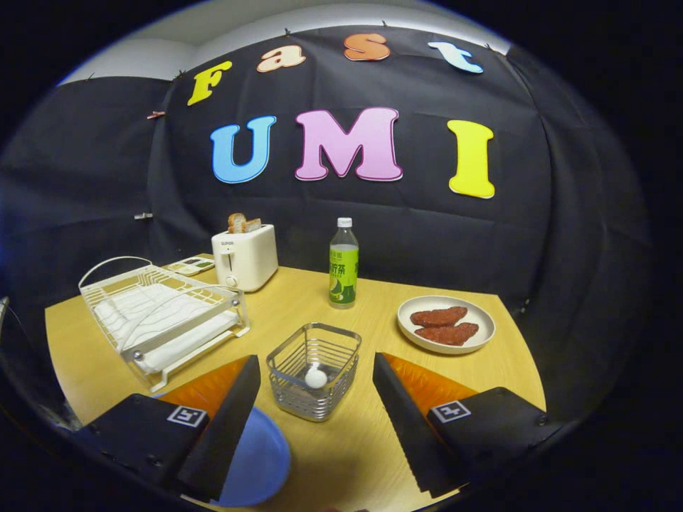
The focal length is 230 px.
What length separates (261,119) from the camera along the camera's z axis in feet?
2.247

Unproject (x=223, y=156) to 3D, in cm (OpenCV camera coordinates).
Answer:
(-45.7, -46.6, 76.0)

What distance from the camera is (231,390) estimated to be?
0.288 ft

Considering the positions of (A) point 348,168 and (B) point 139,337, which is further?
(A) point 348,168

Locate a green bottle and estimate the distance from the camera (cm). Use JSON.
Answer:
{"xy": [343, 267], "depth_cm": 45.2}

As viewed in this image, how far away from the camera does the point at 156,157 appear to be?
80.7 cm

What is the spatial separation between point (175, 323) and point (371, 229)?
1.964ft

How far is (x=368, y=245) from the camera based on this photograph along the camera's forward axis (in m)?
0.725

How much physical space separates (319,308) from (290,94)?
83.4 centimetres

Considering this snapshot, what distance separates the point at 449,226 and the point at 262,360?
2.077 ft

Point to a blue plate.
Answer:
(265, 455)

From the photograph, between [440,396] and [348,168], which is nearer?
[440,396]

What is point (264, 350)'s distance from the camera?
1.088 ft

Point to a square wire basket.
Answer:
[311, 407]

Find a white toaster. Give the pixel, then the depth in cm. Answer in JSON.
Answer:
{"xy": [244, 258], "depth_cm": 50.4}

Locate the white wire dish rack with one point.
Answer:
(161, 313)

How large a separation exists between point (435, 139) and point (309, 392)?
0.762m

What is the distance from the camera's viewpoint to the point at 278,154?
0.710 metres

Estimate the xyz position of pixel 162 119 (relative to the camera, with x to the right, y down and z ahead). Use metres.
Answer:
(-0.935, -0.891, 0.750)

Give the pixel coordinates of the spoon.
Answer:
(316,377)

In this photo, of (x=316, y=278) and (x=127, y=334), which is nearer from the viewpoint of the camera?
(x=127, y=334)

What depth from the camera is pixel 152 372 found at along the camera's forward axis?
20.4 cm

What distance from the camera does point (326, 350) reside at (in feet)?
0.931
